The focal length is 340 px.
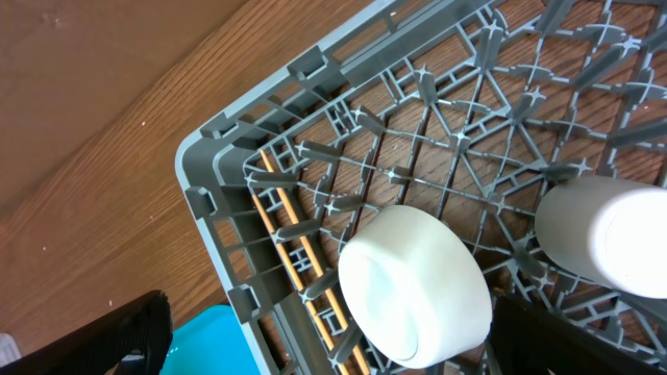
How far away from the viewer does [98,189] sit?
0.475m

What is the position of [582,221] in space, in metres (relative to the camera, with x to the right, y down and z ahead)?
(0.143, 0.020, 0.191)

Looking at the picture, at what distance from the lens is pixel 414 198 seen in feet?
1.050

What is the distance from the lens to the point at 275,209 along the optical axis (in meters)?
0.359

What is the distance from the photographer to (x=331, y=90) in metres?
0.321

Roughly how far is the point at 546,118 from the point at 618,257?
14.2 centimetres

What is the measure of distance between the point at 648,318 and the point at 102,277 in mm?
602

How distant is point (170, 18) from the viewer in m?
0.359

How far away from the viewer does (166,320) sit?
9.4 centimetres

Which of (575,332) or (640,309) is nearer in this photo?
(575,332)

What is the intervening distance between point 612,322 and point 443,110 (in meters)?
0.213

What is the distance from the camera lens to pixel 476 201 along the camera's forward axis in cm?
29.5

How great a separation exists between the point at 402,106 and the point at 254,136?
148mm

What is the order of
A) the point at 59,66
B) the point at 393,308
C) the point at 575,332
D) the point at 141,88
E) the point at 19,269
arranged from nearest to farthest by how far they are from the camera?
the point at 575,332 < the point at 393,308 < the point at 59,66 < the point at 141,88 < the point at 19,269

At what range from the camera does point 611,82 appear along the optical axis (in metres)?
0.262

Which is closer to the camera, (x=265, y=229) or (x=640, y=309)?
(x=640, y=309)

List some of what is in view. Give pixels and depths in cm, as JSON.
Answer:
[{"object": "bowl", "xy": [418, 281], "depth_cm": 20.3}]

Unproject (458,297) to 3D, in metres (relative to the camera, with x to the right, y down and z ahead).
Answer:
(0.078, 0.068, 0.205)
